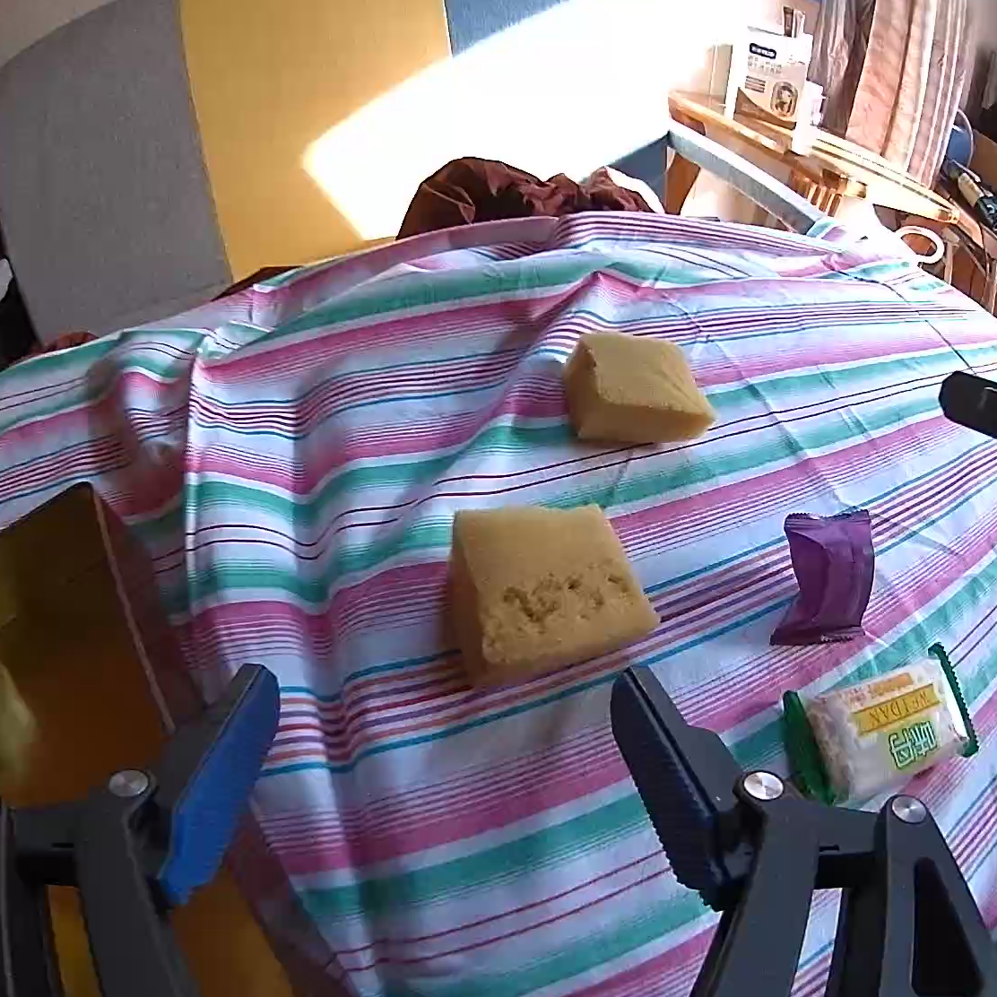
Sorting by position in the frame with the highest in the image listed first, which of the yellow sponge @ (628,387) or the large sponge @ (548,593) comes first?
the yellow sponge
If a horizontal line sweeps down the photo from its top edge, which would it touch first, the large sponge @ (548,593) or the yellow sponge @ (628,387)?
the yellow sponge
